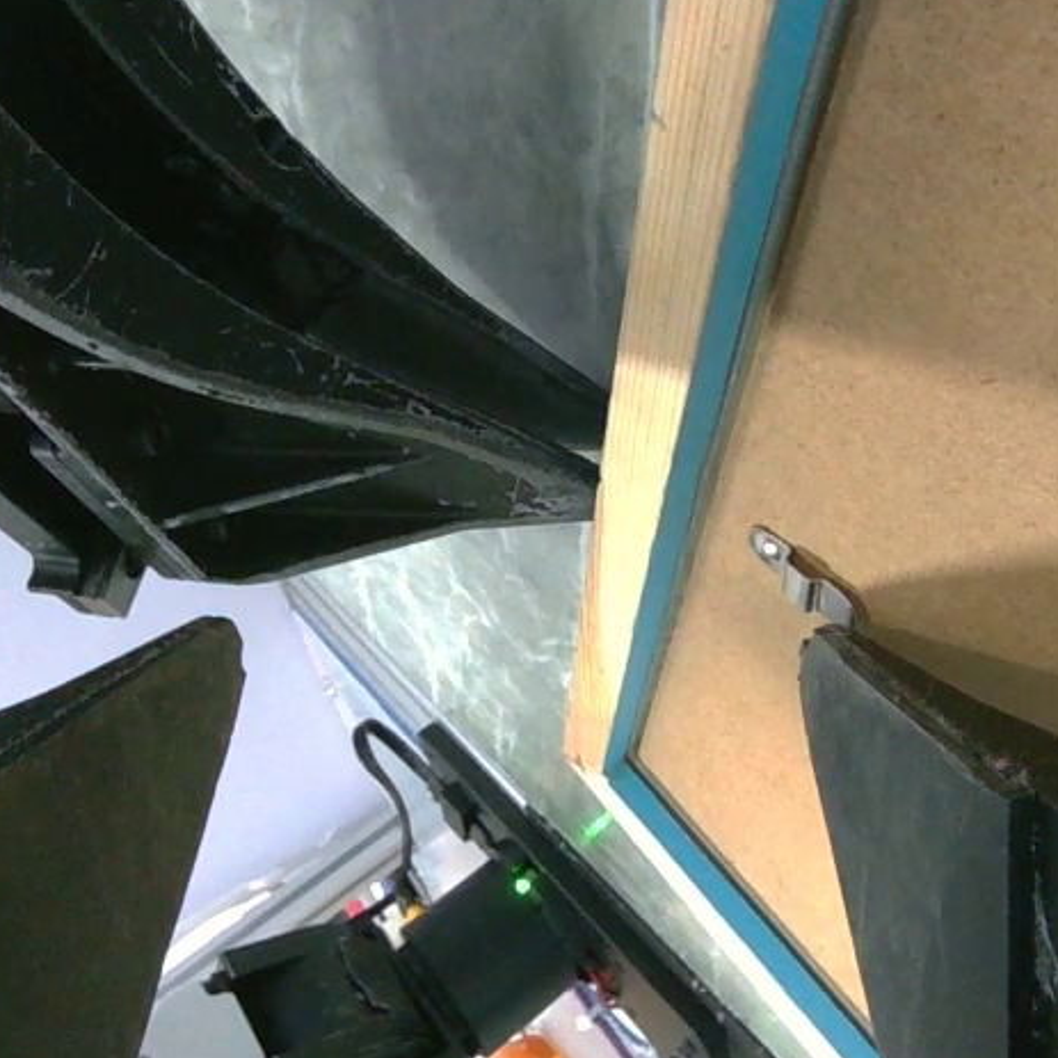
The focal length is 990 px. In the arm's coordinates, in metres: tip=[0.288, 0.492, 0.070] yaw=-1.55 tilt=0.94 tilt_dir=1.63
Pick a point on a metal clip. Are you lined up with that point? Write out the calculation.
Metal clip: at (814, 586)
Going straight down, the gripper lands at: (713, 518)
Offset right in the image ≈ 0.021 m
Offset up in the image ≈ 0.005 m (measured parallel to the ground, though from here the point appears below the landing spot)
Image right, in the arm's axes = (cos(yaw), sin(yaw)) = (cos(-1.55), sin(-1.55)) = (0.021, -1.000)
Image up, in the arm's axes = (-sin(yaw), cos(yaw)) = (1.000, 0.021)
Move = offset right × image right + offset up × image up = 0.021 × (0.021, -1.000) + 0.005 × (1.000, 0.021) = (0.005, -0.021) m
New position = tip + move = (0.288, 0.492) + (0.005, -0.021) = (0.293, 0.471) m
Length of the move = √(0.005² + (-0.021)²) = 0.022 m
Lined up (within 0.02 m)? 0.022 ≥ 0.02, so no
